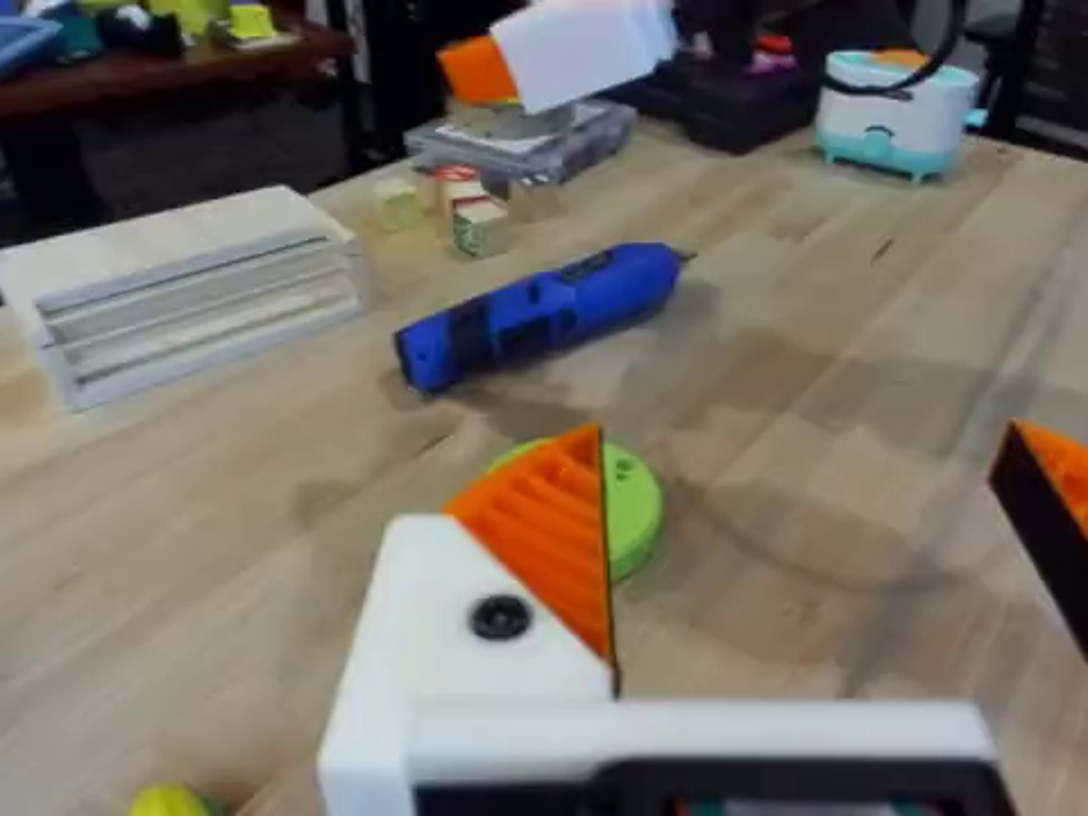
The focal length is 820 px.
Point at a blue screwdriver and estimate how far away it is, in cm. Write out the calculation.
Pixel: (538, 313)
Edge pixels: (530, 277), (556, 350)
Span in the image = sqrt((556 - 530)^2 + (350 - 277)^2) = 77 px
Real span ≈ 4.7 cm
Distance from the camera = focal length * real span / span in the image = 820 * 4.7 / 77 = 50.1 cm
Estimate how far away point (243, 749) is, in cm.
30.3
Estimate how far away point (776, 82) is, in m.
0.81
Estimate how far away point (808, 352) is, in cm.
53.4
